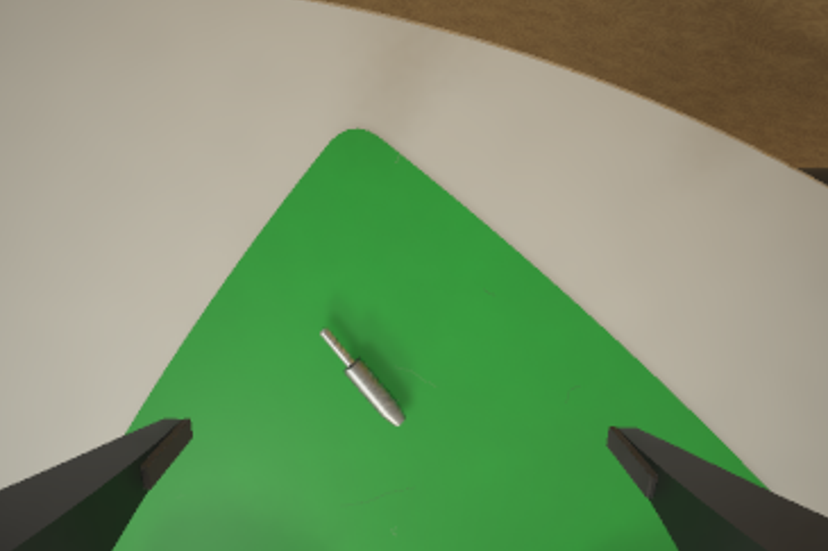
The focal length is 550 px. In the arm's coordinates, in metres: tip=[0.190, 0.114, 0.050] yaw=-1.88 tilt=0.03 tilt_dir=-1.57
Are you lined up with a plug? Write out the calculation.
Plug: at (366, 382)
Where the gripper would land: (396, 349)
Gap right in the picture ≈ -0.011 m
Gap up in the picture ≈ -0.011 m
Picture right, in the arm's axes = (cos(yaw), sin(yaw)) = (cos(-1.88), sin(-1.88)) = (-0.304, -0.953)
Picture up, in the arm's axes = (-sin(yaw), cos(yaw)) = (0.953, -0.304)
Move = gap right * picture right + gap up * picture up = -0.011 * (-0.304, -0.953) + (-0.011) * (0.953, -0.304) = (-0.007, 0.014) m
Target = tip + move = (0.190, 0.114) + (-0.007, 0.014) = (0.183, 0.128) m
Length of the move = sqrt((-0.007)^2 + 0.014^2) = 0.016 m
Lined up (within 0.02 m)? 0.016 < 0.02, so yes
